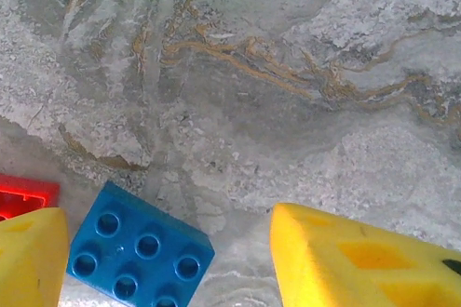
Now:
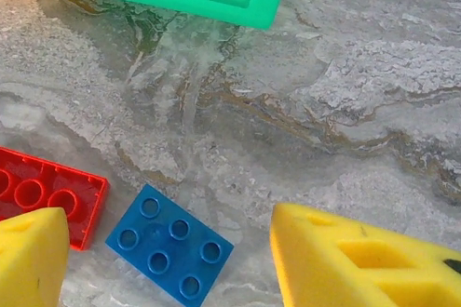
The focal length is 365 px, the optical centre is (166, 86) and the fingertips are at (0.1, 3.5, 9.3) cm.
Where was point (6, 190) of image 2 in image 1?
out of view
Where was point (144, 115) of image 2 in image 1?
[92, 84]
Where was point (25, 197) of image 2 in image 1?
out of view
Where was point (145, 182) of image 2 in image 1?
[104, 173]
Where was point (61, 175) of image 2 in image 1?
out of view
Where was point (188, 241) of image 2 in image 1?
[159, 258]
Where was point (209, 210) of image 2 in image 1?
[184, 196]
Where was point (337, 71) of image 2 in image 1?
out of view
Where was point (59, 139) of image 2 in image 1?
out of view
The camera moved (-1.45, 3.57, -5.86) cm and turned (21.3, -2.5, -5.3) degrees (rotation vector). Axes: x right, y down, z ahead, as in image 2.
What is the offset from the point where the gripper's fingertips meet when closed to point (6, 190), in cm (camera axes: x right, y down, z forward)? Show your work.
Same point in image 1: out of view, so can't triangulate
Estimated depth ≈ 16.2 cm
Right of the camera = (x − centre x) × depth ÷ focal length = (6 − 166) × 16.2 ÷ 365 = -7.1 cm
Down from the camera = (y − centre y) × depth ÷ focal length = (190 − 86) × 16.2 ÷ 365 = 4.6 cm
Offset = (right, down, depth) − fingertips = (-7.1, 4.6, 16.2) − (0.1, 3.5, 9.3) = (-7.2, 1.1, 6.9) cm
Would closing now pinch that exact spot? no
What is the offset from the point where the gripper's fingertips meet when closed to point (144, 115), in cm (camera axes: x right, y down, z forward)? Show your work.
Same point in image 1: (92, 84)
Lens distortion: small
With the camera's turn undone = (92, 84) rotated by (-21.3, 2.5, 5.3) degrees = (98, 218)
Disparity in y = 218 − 115 = 103 px
Pixels from centre = 218 − 86 = 132 px
Depth = (focal length × move down − pixels from centre × move ahead) ÷ disparity = (365 × 3.57 − 132 × (-5.86)) ÷ 103 = (1303.05 − (-773.52)) ÷ 103 = 2076.57 ÷ 103 = 20.2 cm
Right of the camera = (x − centre x) × depth ÷ focal length = (144 − 166) × 20.2 ÷ 365 = -1.2 cm
Down from the camera = (y − centre y) × depth ÷ focal length = (115 − 86) × 20.2 ÷ 365 = 1.6 cm
Offset = (right, down, depth) − fingertips = (-1.2, 1.6, 20.2) − (0.1, 3.5, 9.3) = (-1.3, -1.9, 10.9) cm
Would closing now pinch that exact spot? no
